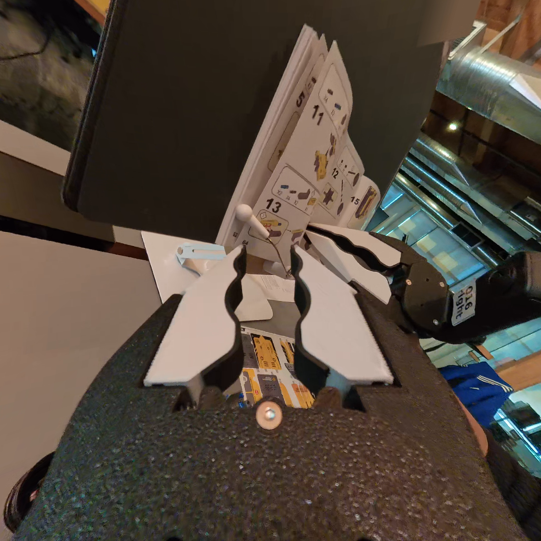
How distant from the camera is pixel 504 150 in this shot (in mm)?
3332

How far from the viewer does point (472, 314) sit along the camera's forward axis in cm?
18.9

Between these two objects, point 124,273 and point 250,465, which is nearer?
point 250,465

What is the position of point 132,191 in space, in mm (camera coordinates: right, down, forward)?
(-56, -32, 92)

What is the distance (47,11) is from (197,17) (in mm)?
3825

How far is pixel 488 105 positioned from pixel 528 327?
4.592 m

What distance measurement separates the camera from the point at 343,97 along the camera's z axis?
0.155m

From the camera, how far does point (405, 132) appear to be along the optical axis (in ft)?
0.961

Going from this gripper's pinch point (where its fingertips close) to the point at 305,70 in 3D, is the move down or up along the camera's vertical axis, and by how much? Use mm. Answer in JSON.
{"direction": "up", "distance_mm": 99}

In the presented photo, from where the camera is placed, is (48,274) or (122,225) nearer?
(122,225)

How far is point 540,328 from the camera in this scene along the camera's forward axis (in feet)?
13.983

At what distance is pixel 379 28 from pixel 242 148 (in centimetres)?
14.7

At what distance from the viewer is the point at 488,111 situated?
2220mm

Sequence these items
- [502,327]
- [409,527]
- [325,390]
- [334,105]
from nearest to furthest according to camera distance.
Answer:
[409,527], [325,390], [334,105], [502,327]

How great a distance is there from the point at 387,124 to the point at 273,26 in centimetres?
18.6

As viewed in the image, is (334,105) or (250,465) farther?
(334,105)

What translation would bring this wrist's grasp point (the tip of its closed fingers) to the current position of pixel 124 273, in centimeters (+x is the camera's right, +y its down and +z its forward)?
(-16.2, 1.8, 9.9)

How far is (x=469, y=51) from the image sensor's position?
6.981 ft

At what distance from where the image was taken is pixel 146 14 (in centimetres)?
7.3

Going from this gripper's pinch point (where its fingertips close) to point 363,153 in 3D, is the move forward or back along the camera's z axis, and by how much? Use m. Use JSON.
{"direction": "forward", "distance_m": 0.083}

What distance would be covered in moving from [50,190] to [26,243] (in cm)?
8.8

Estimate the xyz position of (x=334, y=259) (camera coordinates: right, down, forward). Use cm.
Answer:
(5.9, -1.0, 21.0)

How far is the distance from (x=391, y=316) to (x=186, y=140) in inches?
8.01

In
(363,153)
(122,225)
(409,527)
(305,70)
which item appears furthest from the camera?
(363,153)

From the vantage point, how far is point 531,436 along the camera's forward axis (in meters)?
4.061

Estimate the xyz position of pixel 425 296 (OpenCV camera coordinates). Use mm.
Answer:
(151, 25, 221)

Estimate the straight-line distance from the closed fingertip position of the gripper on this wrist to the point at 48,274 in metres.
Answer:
0.195
